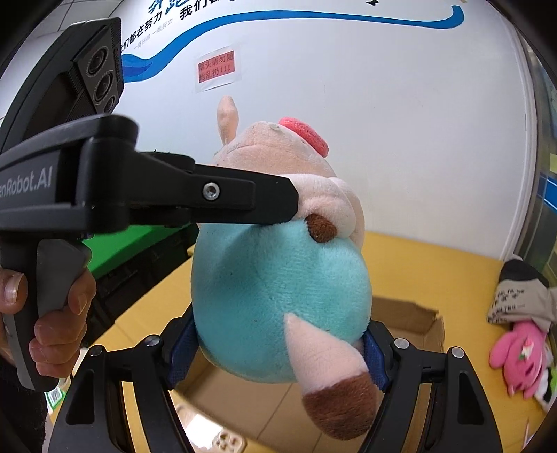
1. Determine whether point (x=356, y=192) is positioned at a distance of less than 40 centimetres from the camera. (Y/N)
N
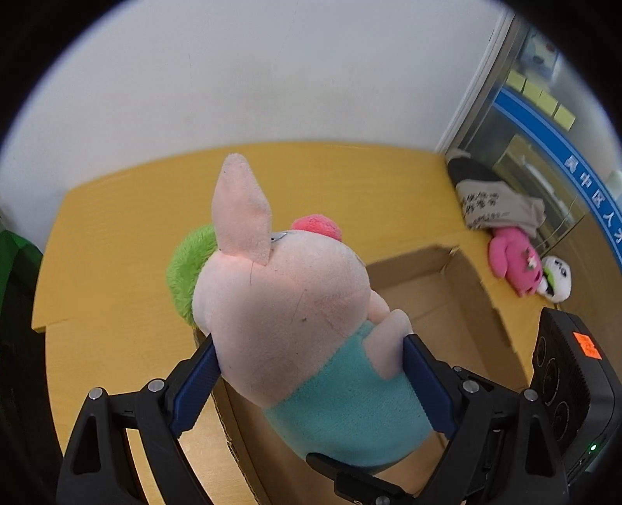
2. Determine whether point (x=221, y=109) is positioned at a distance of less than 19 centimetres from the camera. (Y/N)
N
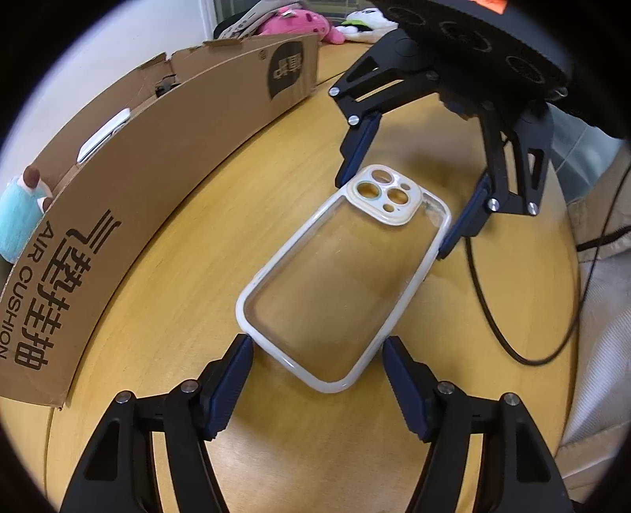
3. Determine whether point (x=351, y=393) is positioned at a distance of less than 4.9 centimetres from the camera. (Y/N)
N
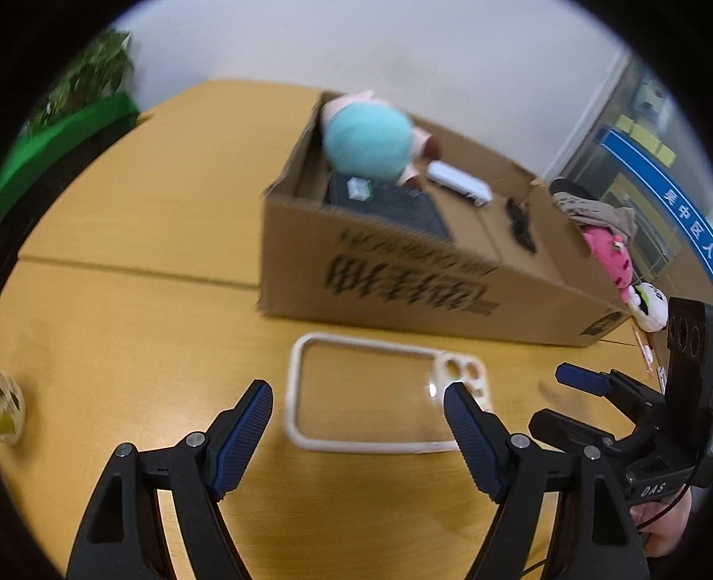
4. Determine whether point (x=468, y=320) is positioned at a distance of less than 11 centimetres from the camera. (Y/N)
N
